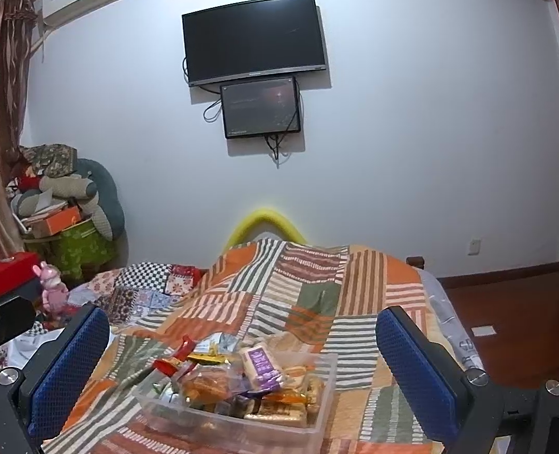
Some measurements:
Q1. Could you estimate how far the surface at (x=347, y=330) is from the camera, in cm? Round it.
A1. approximately 69 centimeters

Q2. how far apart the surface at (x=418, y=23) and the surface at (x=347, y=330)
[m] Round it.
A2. approximately 1.61 meters

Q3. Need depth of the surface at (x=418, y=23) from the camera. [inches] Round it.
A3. approximately 54 inches

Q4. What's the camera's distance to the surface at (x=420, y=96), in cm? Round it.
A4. approximately 149 centimeters

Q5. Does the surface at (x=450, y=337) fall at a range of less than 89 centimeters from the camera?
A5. yep

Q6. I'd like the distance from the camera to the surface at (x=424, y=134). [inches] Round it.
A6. approximately 61 inches

